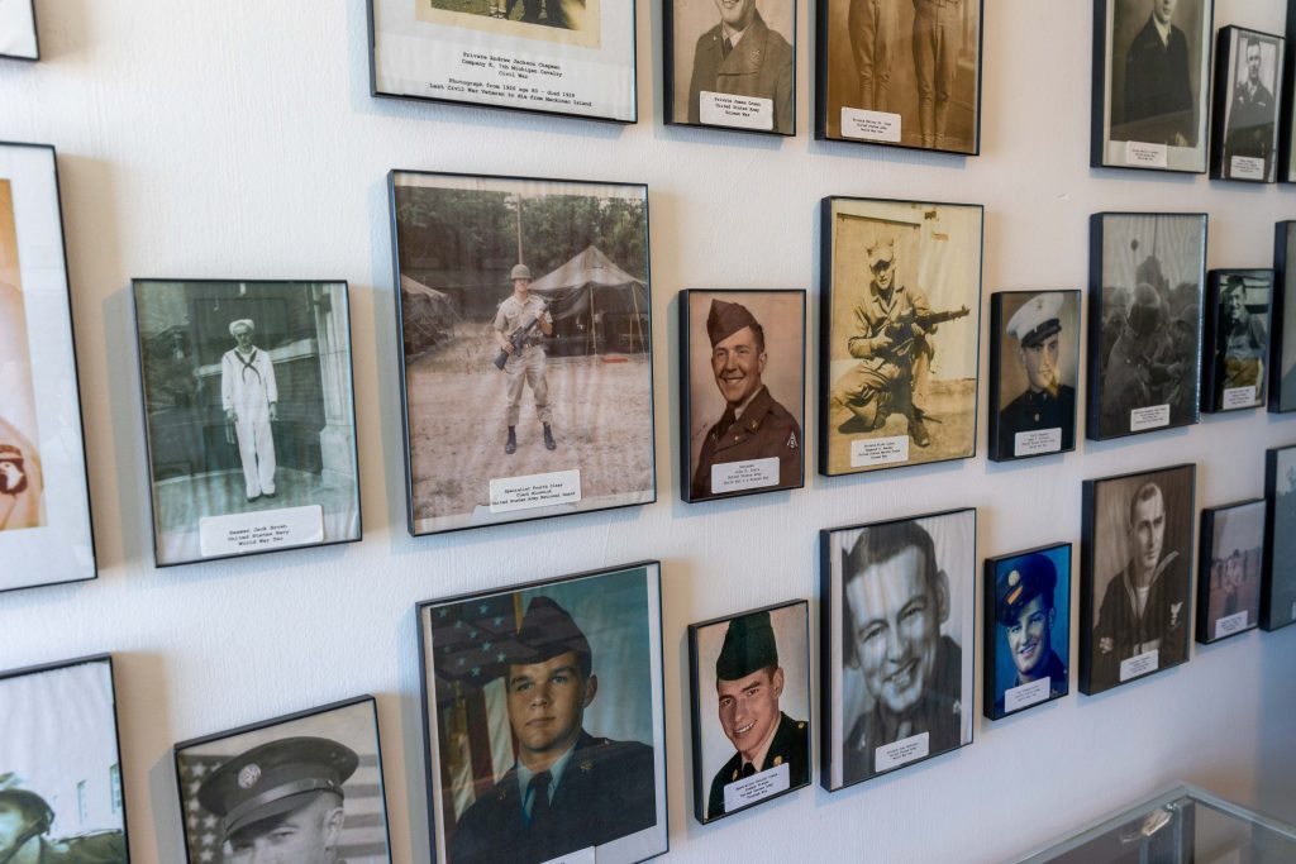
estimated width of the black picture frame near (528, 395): 0.26 m.
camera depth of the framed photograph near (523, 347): 0.97 m.
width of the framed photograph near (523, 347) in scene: 0.24 m.
